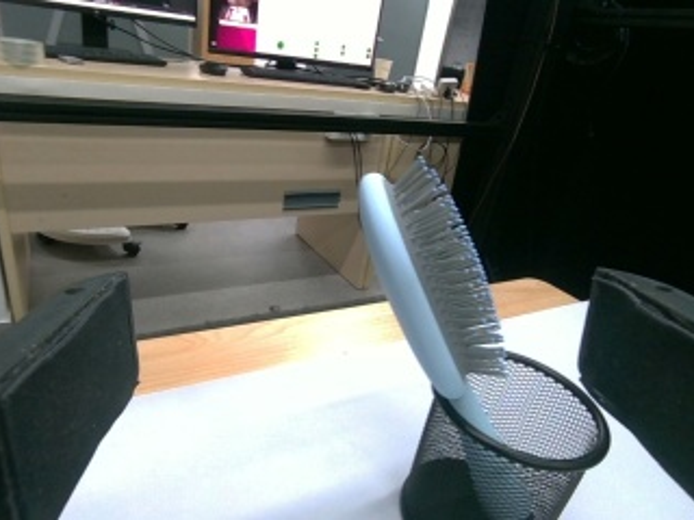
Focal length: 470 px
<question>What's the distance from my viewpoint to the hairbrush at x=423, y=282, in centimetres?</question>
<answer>20</answer>
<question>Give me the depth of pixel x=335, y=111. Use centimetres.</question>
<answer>143</answer>
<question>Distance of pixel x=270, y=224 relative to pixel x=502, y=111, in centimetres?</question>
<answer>125</answer>
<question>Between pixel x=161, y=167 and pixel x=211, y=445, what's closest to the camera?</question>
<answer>pixel x=211, y=445</answer>
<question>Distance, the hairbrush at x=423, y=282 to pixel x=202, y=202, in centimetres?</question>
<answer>130</answer>
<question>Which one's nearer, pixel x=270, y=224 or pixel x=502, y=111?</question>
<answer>pixel x=502, y=111</answer>
